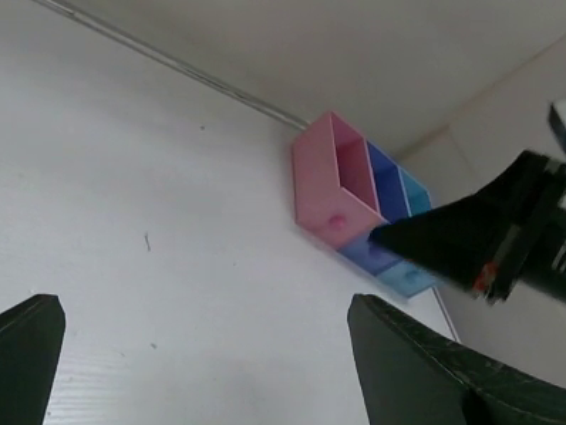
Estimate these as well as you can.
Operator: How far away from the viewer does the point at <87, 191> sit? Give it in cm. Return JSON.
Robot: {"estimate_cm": 45.2}
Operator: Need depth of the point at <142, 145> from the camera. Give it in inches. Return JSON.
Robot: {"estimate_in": 21.3}
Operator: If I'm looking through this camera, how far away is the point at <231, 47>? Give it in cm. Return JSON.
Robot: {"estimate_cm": 73.5}
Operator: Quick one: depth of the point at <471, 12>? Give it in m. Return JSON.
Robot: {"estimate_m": 0.788}
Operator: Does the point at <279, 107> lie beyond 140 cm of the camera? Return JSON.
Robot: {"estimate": false}
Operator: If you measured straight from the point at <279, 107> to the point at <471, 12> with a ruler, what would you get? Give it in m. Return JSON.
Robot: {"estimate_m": 0.287}
